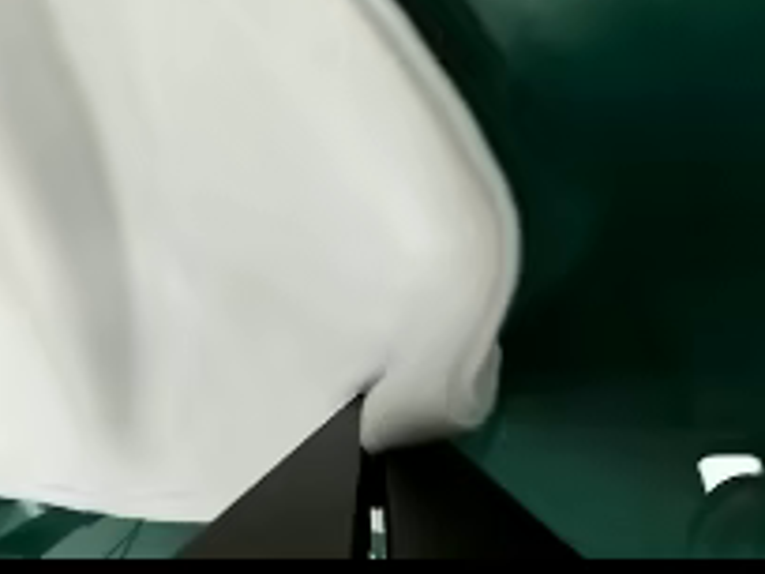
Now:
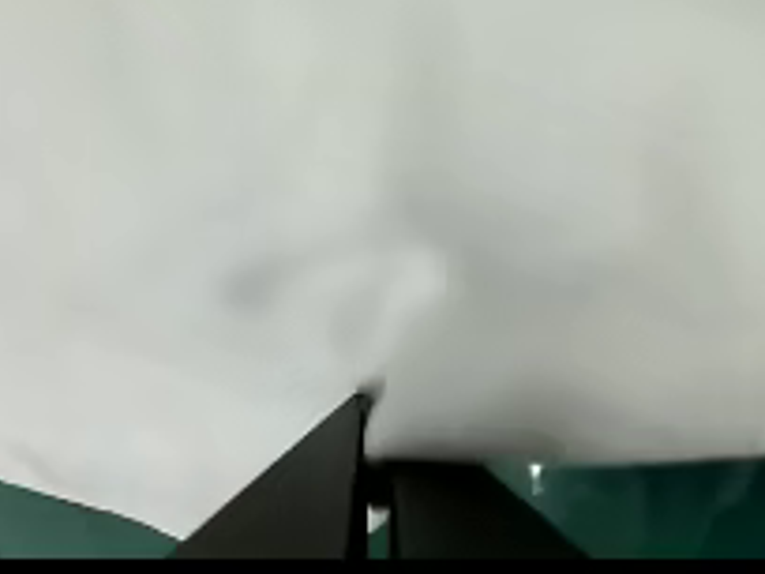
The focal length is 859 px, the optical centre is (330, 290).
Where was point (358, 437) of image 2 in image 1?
on the gripper
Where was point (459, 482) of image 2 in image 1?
on the gripper
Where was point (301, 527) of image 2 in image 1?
on the gripper
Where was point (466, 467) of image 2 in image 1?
on the gripper
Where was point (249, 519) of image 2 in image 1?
on the gripper
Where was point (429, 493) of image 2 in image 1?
on the gripper
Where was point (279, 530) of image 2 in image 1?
on the gripper
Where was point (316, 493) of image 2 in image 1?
on the gripper
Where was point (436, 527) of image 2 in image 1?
on the gripper
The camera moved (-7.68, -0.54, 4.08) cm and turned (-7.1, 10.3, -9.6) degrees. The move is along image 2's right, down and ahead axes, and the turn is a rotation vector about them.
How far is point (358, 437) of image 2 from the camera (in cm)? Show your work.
In image 1: it moves with the camera, so can't triangulate
Depth ≈ 14.3 cm
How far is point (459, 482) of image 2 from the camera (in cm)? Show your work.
In image 1: it moves with the camera, so can't triangulate
Depth ≈ 12.4 cm
